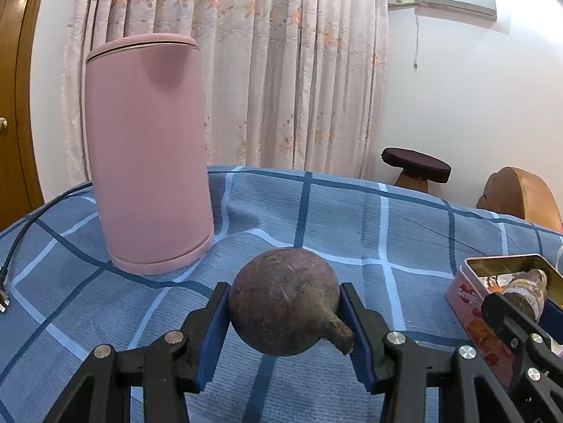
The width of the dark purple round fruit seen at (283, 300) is 1.8in.
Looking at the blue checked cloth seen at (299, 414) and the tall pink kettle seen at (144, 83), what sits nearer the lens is the blue checked cloth.
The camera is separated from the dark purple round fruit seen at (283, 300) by 3.6in.
